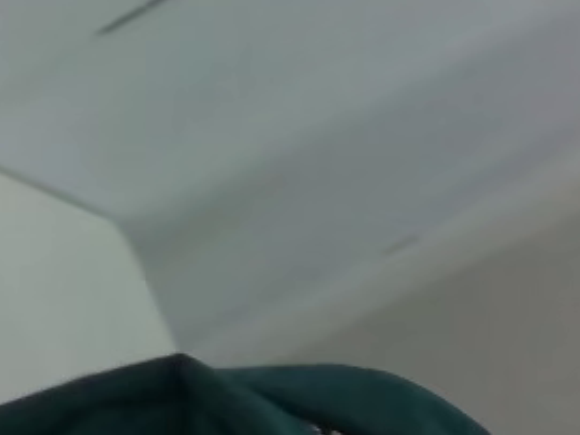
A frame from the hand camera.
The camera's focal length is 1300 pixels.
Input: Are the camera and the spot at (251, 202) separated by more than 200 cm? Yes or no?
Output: no
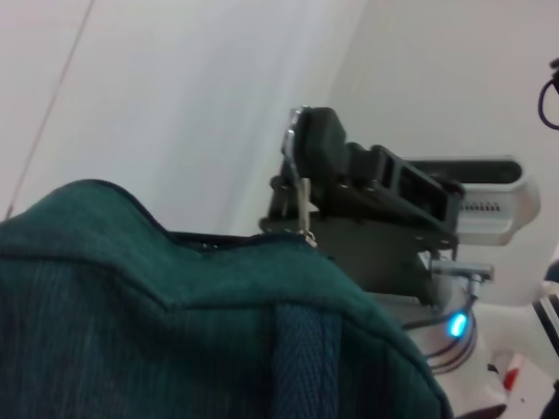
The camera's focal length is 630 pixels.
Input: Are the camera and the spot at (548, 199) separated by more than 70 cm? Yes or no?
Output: yes
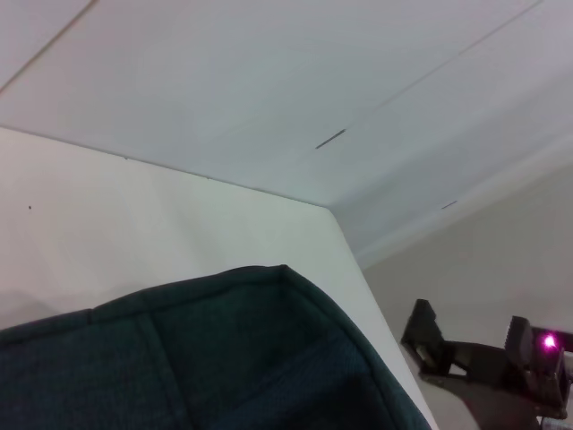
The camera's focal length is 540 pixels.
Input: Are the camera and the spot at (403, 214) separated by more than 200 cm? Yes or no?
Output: no
